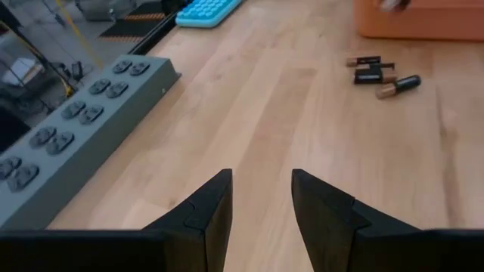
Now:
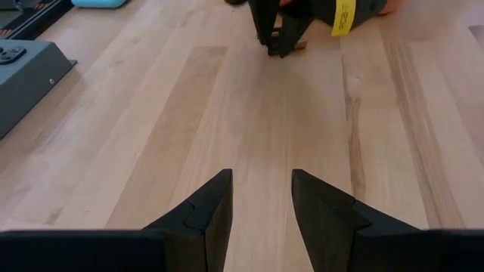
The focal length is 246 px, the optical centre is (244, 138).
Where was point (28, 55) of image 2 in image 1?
[151, 69]
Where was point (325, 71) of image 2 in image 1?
[417, 100]
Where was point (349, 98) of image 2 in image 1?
[445, 129]
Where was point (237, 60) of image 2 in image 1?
[326, 83]
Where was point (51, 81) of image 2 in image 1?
[163, 90]
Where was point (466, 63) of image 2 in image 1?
out of view
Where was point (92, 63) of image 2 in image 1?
[194, 76]
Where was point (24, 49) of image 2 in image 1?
[149, 64]
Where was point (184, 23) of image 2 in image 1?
[274, 44]
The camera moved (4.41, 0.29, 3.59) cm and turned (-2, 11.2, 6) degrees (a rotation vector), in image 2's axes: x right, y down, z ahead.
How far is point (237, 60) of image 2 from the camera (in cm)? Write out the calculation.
In image 1: (326, 83)
Lens distortion: small
With the camera's turn undone = (326, 83) rotated by (2, -11.2, -6) degrees = (269, 71)
Disparity in x = 269 − 237 = 32 px
Pixels from centre = 269 − 244 = 25 px
Depth = (focal length × move right − pixels from centre × move ahead) ÷ disparity = (246 × 4.41 − 25 × 3.59) ÷ 32 = (1084.86 − 89.75) ÷ 32 = 995.11 ÷ 32 = 31.1 cm
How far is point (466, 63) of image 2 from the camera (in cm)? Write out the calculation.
In image 1: out of view, so can't triangulate
Estimated depth ≈ 24.6 cm
